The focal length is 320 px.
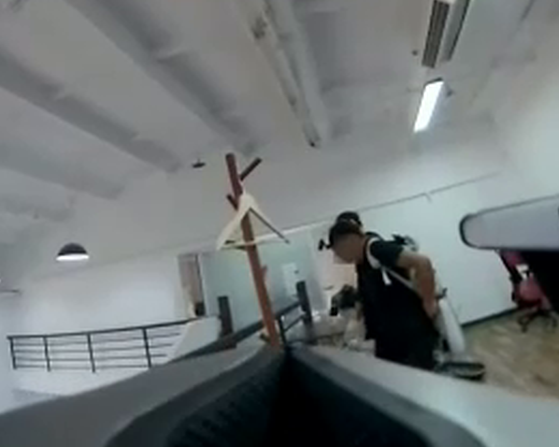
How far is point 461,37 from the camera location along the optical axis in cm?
222.7

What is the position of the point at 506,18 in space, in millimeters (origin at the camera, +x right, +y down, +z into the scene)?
(1844, -1607, 1981)

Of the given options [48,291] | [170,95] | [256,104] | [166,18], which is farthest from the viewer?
[48,291]

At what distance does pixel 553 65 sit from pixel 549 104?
19.03 inches

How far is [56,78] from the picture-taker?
2.852 metres

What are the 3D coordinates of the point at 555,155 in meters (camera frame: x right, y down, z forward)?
(3.378, -0.744, 3.199)

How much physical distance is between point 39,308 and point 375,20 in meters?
8.007

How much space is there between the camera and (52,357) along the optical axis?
5957 mm

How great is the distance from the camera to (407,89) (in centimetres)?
405.7

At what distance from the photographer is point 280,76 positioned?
3.257 m

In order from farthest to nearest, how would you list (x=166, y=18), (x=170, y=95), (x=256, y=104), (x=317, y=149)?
(x=317, y=149)
(x=256, y=104)
(x=170, y=95)
(x=166, y=18)

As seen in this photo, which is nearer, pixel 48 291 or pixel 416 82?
pixel 416 82

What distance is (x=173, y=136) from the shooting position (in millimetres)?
4704

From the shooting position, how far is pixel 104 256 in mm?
5904

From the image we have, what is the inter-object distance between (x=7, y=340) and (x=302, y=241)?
707.2 centimetres

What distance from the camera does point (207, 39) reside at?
2.827 meters

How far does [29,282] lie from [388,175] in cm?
767.1

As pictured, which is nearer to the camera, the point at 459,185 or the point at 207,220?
the point at 459,185

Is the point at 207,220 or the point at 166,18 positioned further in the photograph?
the point at 207,220

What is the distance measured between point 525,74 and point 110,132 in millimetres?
5631

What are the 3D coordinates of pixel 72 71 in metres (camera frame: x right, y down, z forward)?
(-2.191, -1.547, 2.827)

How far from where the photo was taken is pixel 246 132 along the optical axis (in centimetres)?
498.7

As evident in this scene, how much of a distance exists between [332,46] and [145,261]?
15.739 ft
